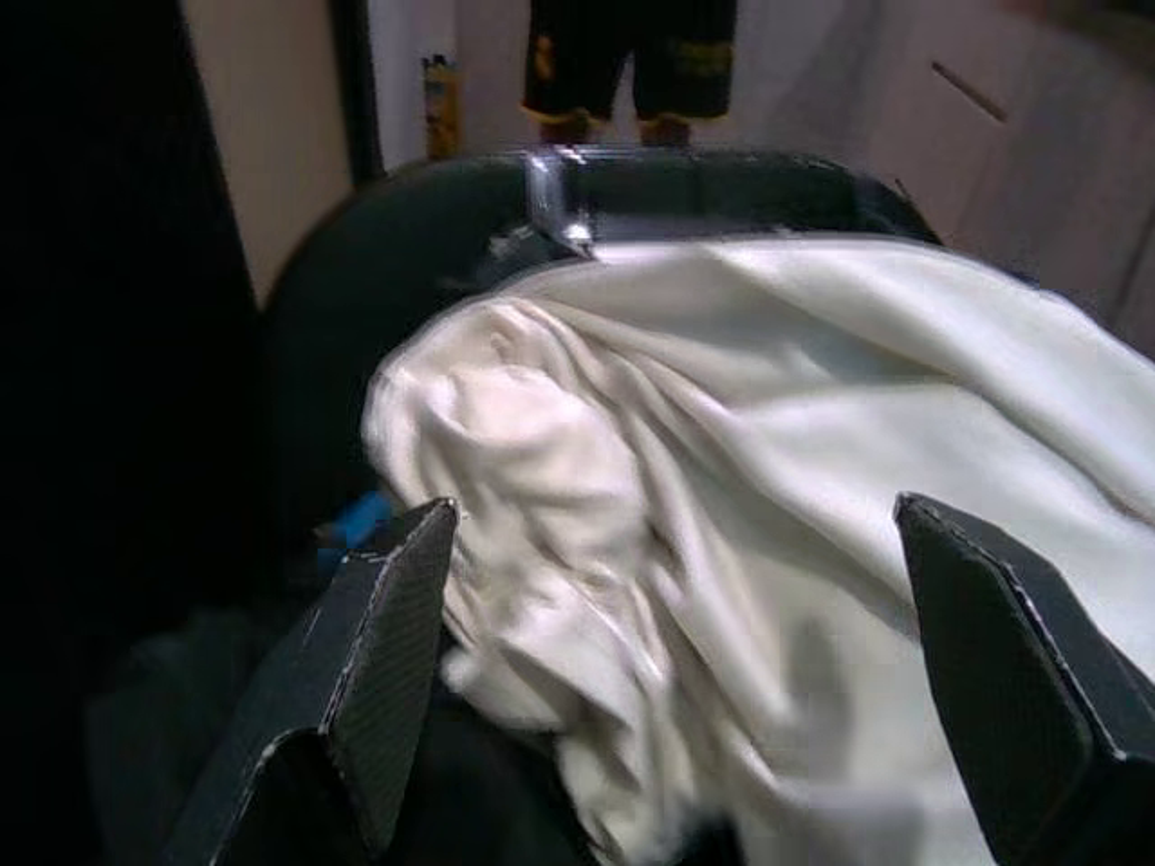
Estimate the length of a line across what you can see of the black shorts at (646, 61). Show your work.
True span ~ 30.9 cm
Edges: (527, 61), (731, 61)
Apparent span = 731 - 527 = 204 px
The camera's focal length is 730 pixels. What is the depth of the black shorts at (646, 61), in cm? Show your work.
Distance = focal length * true span / apparent span = 730 * 30.9 / 204 = 110.6 cm
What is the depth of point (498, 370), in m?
0.254
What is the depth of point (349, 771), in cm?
6.9
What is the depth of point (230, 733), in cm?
6.9
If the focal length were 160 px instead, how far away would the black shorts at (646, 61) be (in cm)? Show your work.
Distance = focal length * true span / apparent span = 160 * 30.9 / 204 = 24.2 cm
